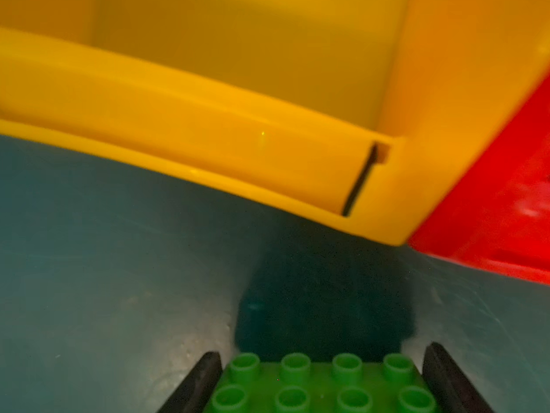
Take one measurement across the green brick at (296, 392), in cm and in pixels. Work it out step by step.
True size ≈ 5.6 cm
Edges: (213, 392), (429, 392)
Size in the image = 429 − 213 = 216 px
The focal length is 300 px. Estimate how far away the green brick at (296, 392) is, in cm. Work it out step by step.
Distance from the camera = focal length × true size ÷ size in the image = 300 × 5.6 ÷ 216 = 7.8 cm
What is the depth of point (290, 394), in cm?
7.5
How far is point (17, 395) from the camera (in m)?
0.11
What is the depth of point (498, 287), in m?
0.11
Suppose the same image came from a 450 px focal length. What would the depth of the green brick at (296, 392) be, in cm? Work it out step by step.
Distance from the camera = focal length × true size ÷ size in the image = 450 × 5.6 ÷ 216 = 11.7 cm
